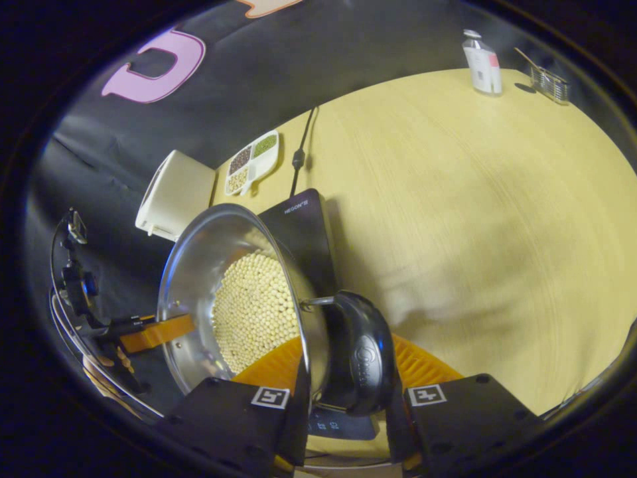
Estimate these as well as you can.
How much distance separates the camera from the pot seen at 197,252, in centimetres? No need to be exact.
27 cm
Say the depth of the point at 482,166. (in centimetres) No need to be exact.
20 cm
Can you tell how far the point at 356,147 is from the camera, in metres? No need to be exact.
0.31 m
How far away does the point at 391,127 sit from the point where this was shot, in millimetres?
294 mm
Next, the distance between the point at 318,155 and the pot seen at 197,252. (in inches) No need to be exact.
10 in
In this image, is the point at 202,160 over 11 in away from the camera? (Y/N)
Y
